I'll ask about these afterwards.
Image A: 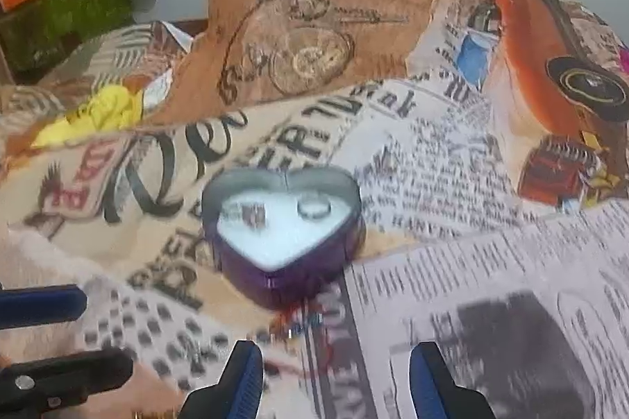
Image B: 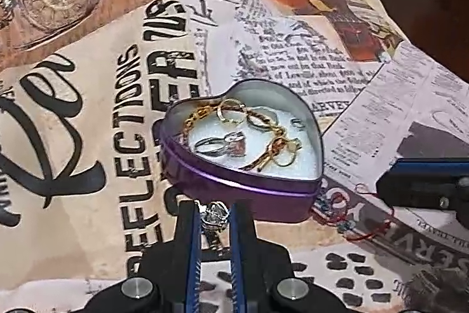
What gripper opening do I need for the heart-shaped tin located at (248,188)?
~9.9 centimetres
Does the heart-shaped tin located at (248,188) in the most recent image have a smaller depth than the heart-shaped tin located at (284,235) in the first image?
yes
